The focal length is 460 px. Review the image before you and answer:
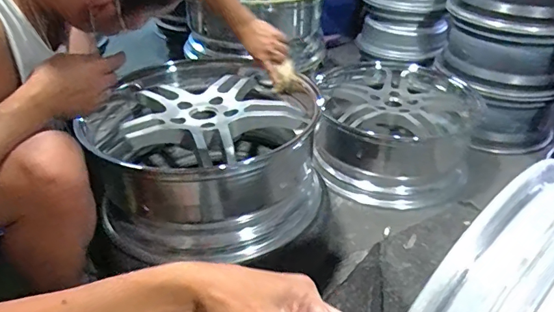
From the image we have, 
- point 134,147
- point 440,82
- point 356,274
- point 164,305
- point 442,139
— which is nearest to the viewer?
point 164,305

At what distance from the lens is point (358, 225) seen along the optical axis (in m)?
1.220

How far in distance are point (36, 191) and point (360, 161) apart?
0.893 meters

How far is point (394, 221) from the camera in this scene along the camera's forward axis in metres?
1.254

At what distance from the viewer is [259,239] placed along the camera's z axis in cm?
88.1

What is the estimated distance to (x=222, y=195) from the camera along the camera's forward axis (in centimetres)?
80.8

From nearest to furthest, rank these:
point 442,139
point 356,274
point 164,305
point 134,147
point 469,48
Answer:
1. point 164,305
2. point 134,147
3. point 356,274
4. point 442,139
5. point 469,48

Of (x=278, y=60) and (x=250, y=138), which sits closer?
(x=278, y=60)

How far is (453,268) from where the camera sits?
363 mm

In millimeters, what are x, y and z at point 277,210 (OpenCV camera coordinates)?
(1, 104, 876)

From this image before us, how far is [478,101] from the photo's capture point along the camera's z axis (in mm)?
1278

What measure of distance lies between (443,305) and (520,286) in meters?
0.059

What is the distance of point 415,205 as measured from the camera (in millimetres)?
1277

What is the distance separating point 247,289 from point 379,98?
1119 millimetres

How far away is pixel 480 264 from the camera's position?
1.204ft

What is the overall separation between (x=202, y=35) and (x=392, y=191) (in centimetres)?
79.0

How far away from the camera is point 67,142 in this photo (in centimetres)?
61.3

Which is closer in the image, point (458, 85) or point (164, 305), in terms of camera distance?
point (164, 305)

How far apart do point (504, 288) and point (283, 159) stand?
0.513 metres

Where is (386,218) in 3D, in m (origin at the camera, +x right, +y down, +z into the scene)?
(0.305, 0.173, 1.275)

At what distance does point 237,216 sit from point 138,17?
381 mm

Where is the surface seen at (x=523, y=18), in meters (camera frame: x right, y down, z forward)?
(0.748, -0.417, 1.388)

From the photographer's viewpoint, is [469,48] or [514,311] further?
[469,48]
